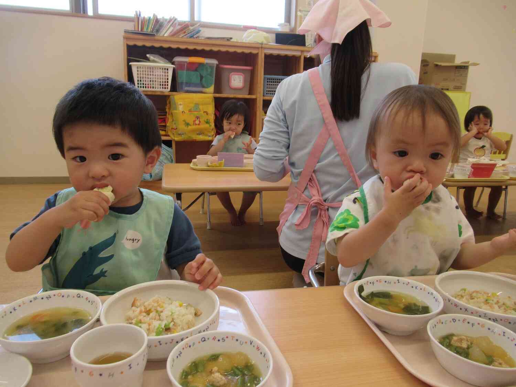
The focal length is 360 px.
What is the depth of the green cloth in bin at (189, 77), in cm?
418.4
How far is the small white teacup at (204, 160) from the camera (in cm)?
250.4
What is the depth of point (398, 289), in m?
0.76
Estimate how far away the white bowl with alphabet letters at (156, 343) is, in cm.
71.1
